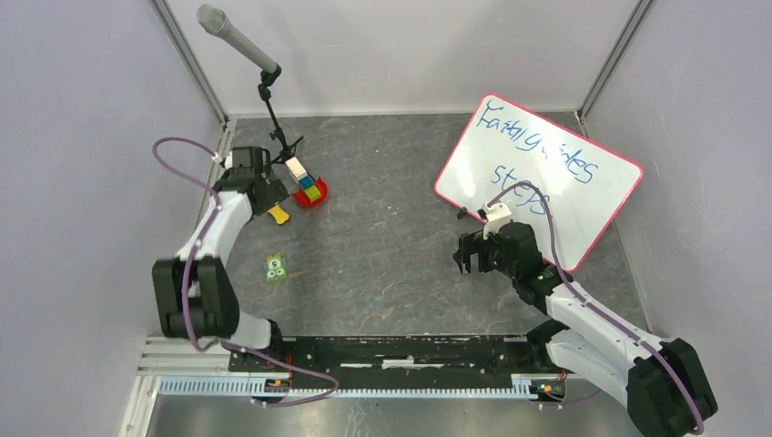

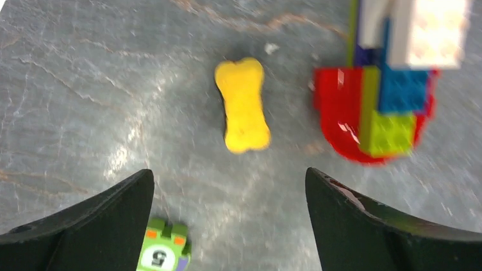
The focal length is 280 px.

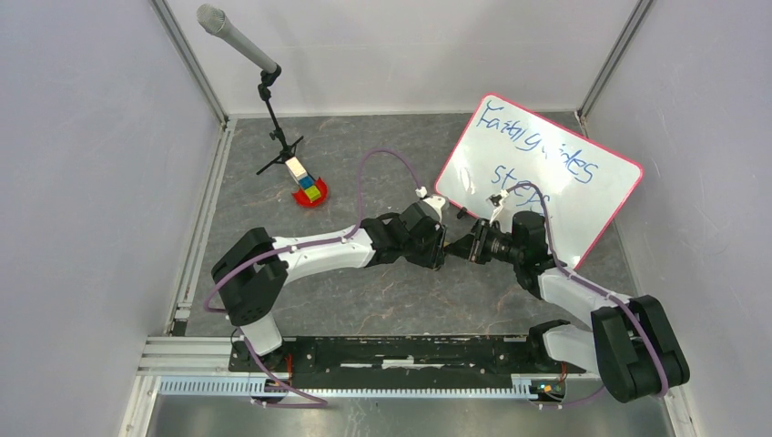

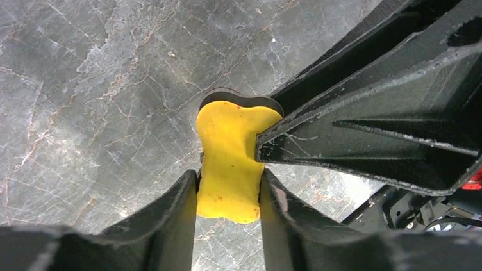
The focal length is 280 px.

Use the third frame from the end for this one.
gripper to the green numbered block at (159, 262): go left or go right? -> left
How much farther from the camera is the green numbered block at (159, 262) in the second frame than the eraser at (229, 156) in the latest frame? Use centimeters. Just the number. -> 11.8
